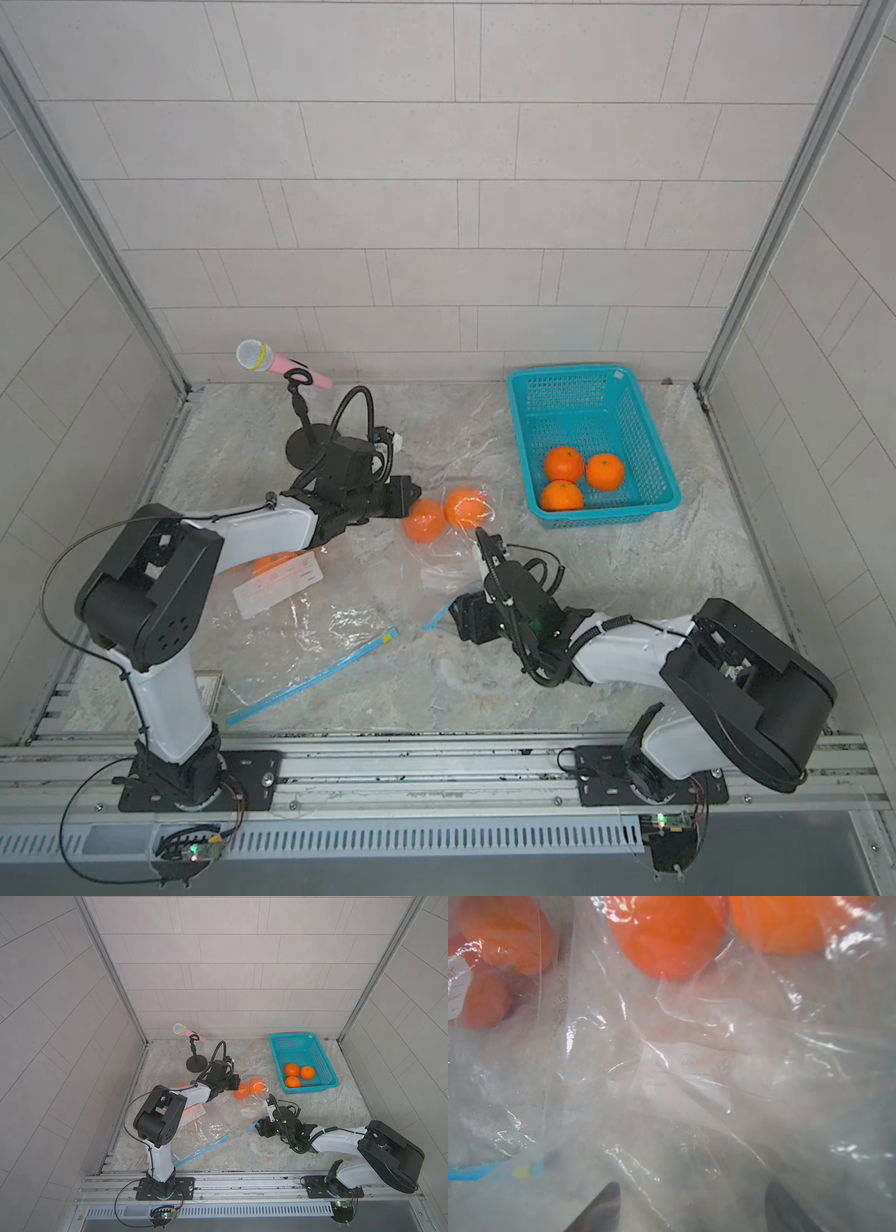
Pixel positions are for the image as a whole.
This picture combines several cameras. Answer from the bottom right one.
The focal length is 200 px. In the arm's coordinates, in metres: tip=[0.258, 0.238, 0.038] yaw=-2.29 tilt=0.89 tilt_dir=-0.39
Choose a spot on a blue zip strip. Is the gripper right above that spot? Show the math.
Blue zip strip: pixel (473, 1172)
Where the gripper would land: (710, 1180)
Error right in the image ≈ -0.236 m
Error up in the image ≈ -0.006 m (measured parallel to the ground, though from here the point appears above the landing spot)
Image right, in the arm's axes = (cos(yaw), sin(yaw)) = (cos(-2.29), sin(-2.29)) = (-0.659, -0.752)
Image up, in the arm's axes = (-sin(yaw), cos(yaw)) = (0.752, -0.659)
Move = error right × image right + error up × image up = -0.236 × (-0.659, -0.752) + (-0.006) × (0.752, -0.659) = (0.151, 0.181) m
Goal = tip + move = (0.258, 0.238) + (0.151, 0.181) = (0.409, 0.419) m
Distance to move = √(0.151² + 0.181²) = 0.236 m
Lined up (within 0.02 m)? 0.236 ≥ 0.02, so no
